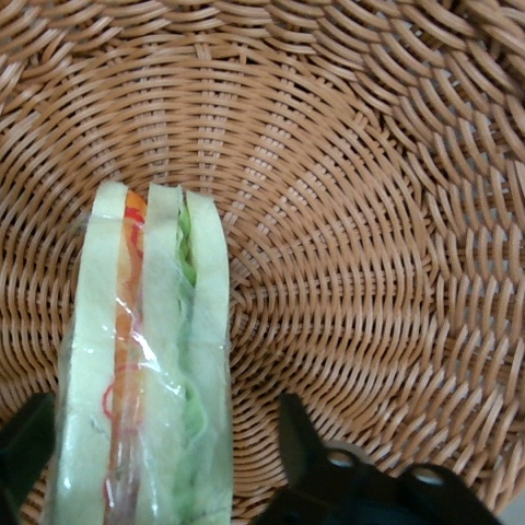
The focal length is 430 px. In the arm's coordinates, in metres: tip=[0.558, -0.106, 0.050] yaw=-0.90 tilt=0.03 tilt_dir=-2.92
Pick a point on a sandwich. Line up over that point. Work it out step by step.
Sandwich: at (149, 373)
Spot straight below the gripper: (169, 404)
Offset right in the image ≈ -0.003 m
Offset up in the image ≈ 0.029 m
Image right, in the arm's axes = (cos(yaw), sin(yaw)) = (cos(-0.90), sin(-0.90)) = (0.622, -0.783)
Image up, in the arm's axes = (-sin(yaw), cos(yaw)) = (0.783, 0.622)
Move = offset right · image right + offset up · image up = -0.003 · (0.622, -0.783) + 0.029 · (0.783, 0.622) = (0.021, 0.020) m
Goal = tip + move = (0.558, -0.106) + (0.021, 0.020) = (0.579, -0.086) m
Distance to move = √(0.021² + 0.020²) = 0.029 m
Lined up before moving (within 0.02 m)? 0.029 ≥ 0.02, so no
